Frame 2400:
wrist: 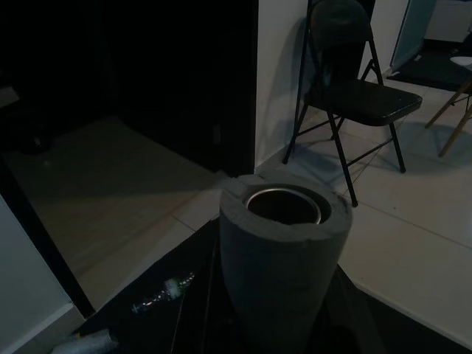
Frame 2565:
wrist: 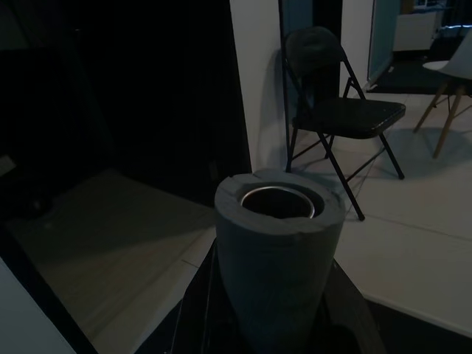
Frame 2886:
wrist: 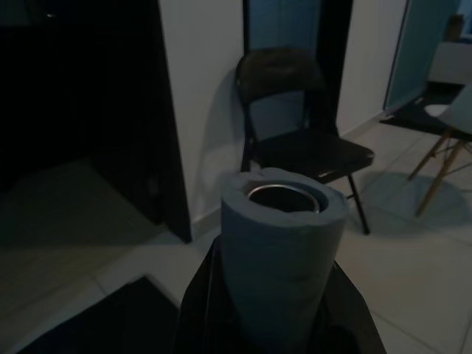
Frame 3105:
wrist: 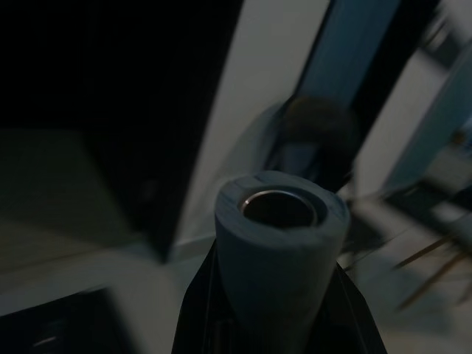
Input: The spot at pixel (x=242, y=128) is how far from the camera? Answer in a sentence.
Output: The spot at pixel (x=242, y=128) lies at roughly 962 millimeters from the camera.
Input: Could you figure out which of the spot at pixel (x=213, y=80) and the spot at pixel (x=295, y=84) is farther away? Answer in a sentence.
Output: Of the spot at pixel (x=213, y=80) and the spot at pixel (x=295, y=84), the one sitting further away is the spot at pixel (x=295, y=84).
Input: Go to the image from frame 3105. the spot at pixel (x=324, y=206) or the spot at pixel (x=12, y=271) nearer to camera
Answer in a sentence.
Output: Between the spot at pixel (x=324, y=206) and the spot at pixel (x=12, y=271), the one closer to the camera is the spot at pixel (x=324, y=206).
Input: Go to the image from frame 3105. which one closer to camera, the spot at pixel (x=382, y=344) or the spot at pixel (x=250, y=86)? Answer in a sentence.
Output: Checking the spot at pixel (x=382, y=344) against the spot at pixel (x=250, y=86), the one with less depth is the spot at pixel (x=382, y=344).
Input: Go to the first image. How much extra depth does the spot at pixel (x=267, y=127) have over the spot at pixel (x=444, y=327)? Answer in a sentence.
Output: Along the depth axis, the spot at pixel (x=267, y=127) lies beyond the spot at pixel (x=444, y=327) by 463 millimeters.
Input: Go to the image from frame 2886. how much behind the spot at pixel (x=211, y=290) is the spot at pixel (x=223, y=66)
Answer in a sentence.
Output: The additional distance from the camera to the spot at pixel (x=223, y=66), beyond the spot at pixel (x=211, y=290), is 977 millimeters.
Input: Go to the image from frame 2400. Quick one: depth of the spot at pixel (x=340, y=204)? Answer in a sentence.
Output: The range from the camera to the spot at pixel (x=340, y=204) is 68 millimeters.
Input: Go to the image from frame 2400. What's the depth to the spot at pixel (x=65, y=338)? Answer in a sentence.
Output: Looking through the camera, the spot at pixel (x=65, y=338) is about 803 millimeters away.
